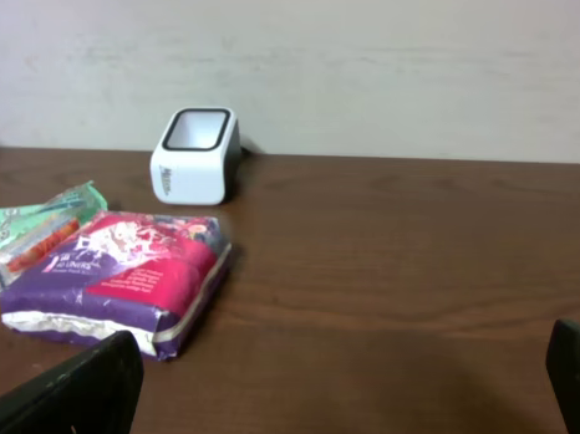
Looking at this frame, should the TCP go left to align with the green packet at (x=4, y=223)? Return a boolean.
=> True
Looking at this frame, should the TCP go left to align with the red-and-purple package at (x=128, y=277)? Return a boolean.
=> True
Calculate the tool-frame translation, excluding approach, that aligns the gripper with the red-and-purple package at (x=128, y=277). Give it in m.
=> 0.150 m left, 0.089 m down
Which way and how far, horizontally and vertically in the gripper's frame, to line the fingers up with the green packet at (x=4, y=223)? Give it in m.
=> 0.331 m left, 0.100 m down
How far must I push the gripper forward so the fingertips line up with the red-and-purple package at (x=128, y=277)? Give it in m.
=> 0.171 m
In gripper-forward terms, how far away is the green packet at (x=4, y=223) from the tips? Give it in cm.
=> 28.3 cm
